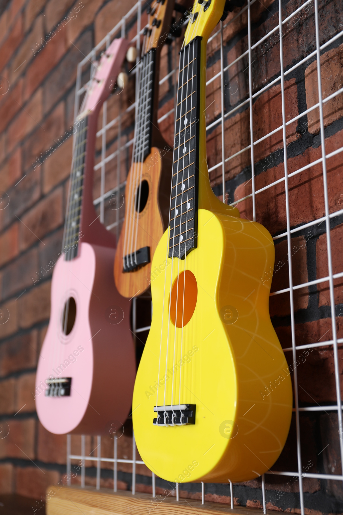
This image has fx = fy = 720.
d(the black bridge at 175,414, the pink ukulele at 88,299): 9 inches.
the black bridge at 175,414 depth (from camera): 25 inches.
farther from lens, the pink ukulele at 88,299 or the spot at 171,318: The pink ukulele at 88,299.
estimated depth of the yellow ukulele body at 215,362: 24 inches.
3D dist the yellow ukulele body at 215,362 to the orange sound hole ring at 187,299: 3 inches.
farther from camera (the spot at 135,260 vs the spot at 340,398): The spot at 135,260.
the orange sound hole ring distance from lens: 27 inches.
